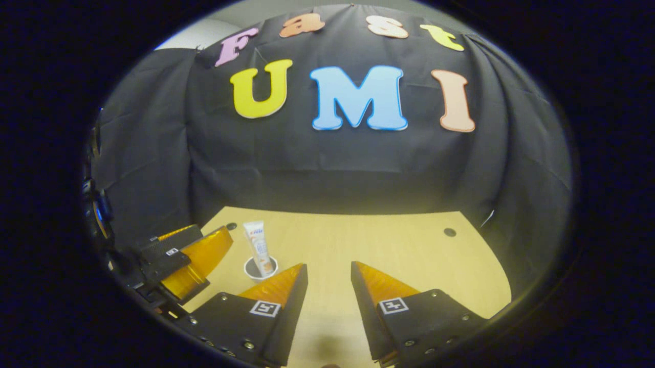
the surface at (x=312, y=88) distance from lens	61 cm
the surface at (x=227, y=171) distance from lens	87 cm
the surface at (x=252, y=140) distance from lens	77 cm
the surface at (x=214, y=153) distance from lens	83 cm
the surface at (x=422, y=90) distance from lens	51 cm
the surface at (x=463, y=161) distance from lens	61 cm
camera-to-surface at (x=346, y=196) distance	81 cm
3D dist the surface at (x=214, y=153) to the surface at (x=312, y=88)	73 cm
